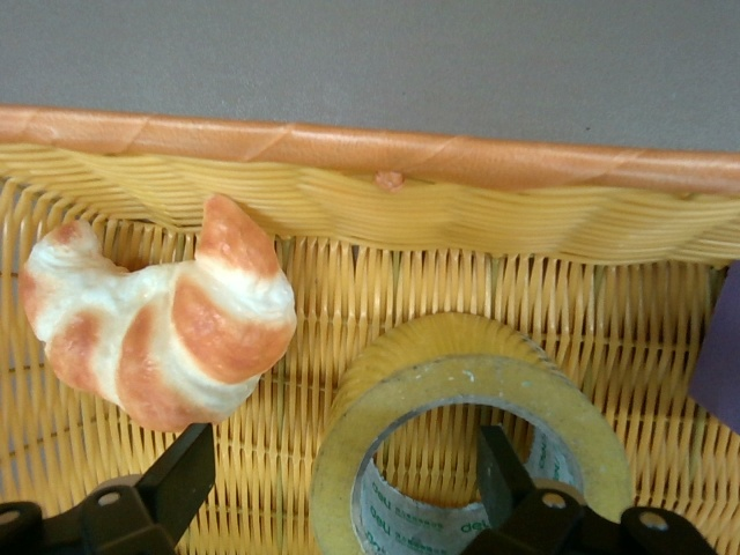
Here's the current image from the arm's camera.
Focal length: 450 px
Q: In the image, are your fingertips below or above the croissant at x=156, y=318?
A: below
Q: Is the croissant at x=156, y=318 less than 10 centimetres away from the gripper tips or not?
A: yes
